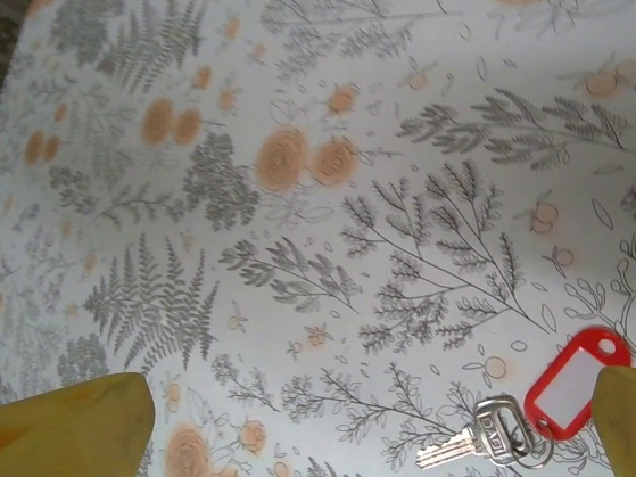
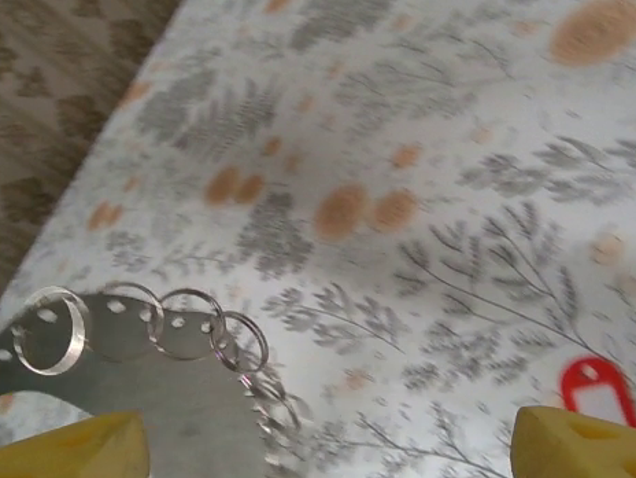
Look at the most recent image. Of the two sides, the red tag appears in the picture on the right.
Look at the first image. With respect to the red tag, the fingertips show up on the left side of the frame.
